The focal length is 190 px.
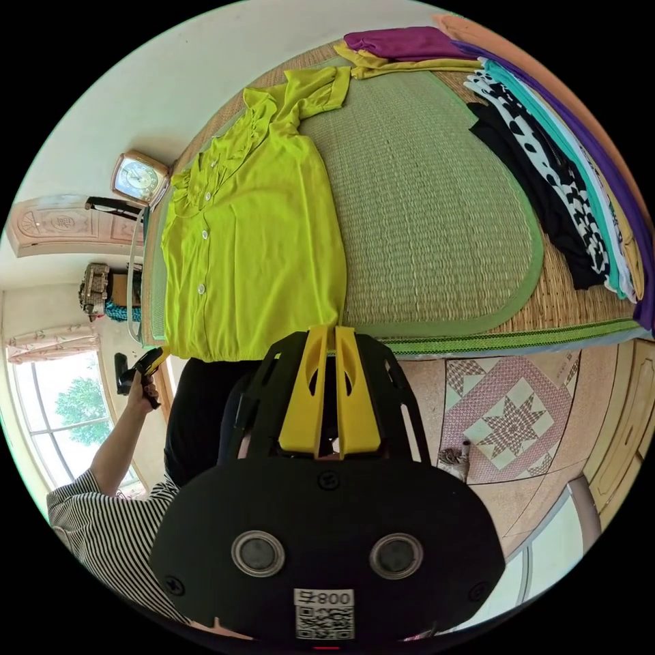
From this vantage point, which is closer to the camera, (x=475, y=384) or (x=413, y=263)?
(x=413, y=263)

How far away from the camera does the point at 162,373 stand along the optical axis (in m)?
2.36

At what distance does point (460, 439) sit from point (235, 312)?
0.96 m

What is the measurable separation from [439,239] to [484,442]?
0.90m

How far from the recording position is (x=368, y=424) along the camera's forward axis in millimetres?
66

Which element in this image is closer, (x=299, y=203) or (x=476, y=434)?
(x=299, y=203)

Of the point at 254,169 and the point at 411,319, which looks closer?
the point at 411,319

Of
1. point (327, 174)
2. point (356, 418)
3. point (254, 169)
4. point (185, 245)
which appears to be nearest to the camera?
point (356, 418)

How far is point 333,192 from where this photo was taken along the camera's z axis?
8.09 inches

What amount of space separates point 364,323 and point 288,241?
15.3 centimetres

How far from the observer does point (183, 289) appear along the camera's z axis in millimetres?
419

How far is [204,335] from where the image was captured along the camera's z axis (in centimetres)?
34.2

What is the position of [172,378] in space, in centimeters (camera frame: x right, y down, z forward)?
(-231.9, 65.4, 220.7)

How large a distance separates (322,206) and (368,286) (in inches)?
4.64

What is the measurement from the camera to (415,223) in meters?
0.17

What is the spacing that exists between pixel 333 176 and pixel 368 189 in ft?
0.20

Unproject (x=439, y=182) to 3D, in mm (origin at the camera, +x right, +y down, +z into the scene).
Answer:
(118, -162, 145)

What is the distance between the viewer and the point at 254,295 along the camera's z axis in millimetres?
269

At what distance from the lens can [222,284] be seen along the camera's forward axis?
0.31m

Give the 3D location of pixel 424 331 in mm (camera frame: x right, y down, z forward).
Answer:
(93, -3, 173)

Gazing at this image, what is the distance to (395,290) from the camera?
18.4cm

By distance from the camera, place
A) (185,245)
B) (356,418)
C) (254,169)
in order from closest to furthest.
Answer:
(356,418)
(254,169)
(185,245)
